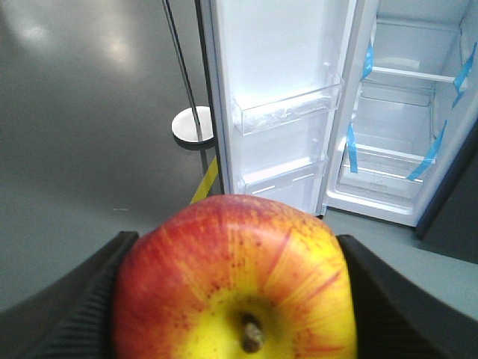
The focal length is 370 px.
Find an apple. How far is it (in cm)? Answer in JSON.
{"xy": [234, 277], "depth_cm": 8.8}
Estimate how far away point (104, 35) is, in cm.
270.5
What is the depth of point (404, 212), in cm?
143.2
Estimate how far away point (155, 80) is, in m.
2.29
